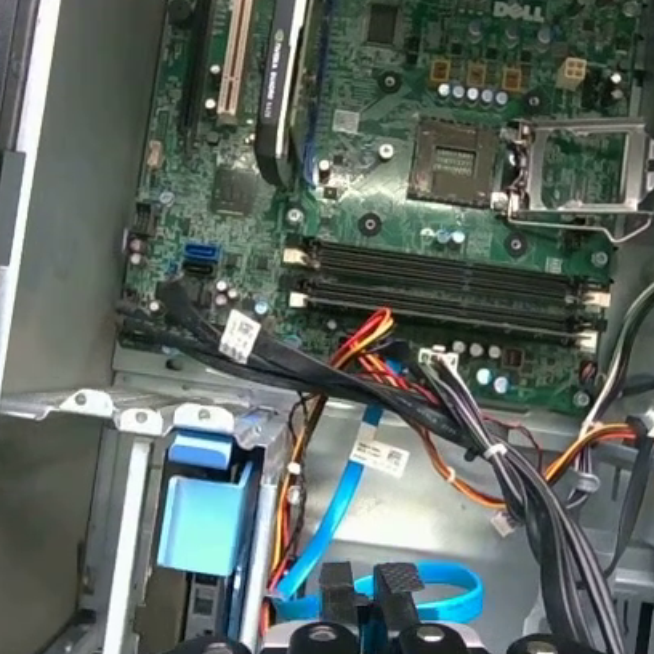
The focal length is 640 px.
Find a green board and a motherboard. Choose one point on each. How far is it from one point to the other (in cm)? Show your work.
Green board: at (491, 24), depth: about 32.7 cm
Motherboard: at (348, 101), depth: about 32.7 cm
Offset in the image plane: about 8.4 cm
Depth offset = 32.7 - 32.7 = 0.0 cm
Distance = sqrt(offset in the image plane^2 + depth offset^2) = sqrt(8.4^2 + 0.0^2) = 8.4 cm
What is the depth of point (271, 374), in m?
0.257
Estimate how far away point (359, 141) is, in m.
0.326
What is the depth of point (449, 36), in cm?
32.7
